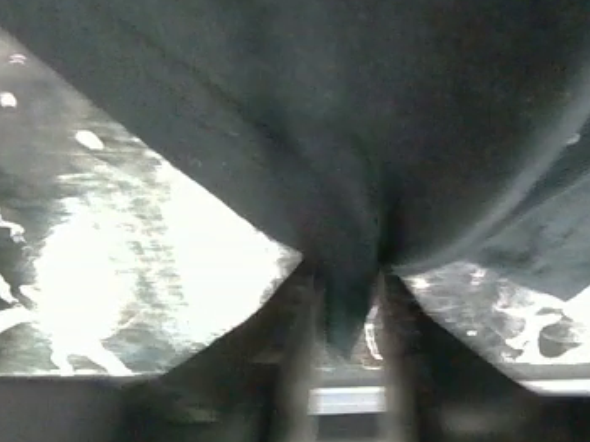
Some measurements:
farther one between the spot at pixel (29,230) and the spot at pixel (193,117) ... the spot at pixel (29,230)
3D distance between the spot at pixel (287,0) and the spot at pixel (530,275) ... 0.087 m
depth to the spot at pixel (498,149) ... 0.120 m
nearer the camera, the spot at pixel (22,371) or the spot at pixel (530,275) ... the spot at pixel (530,275)
the spot at pixel (287,0) distance from lens ... 0.104 m
sensor-to-spot at pixel (418,41) distance ... 0.109 m
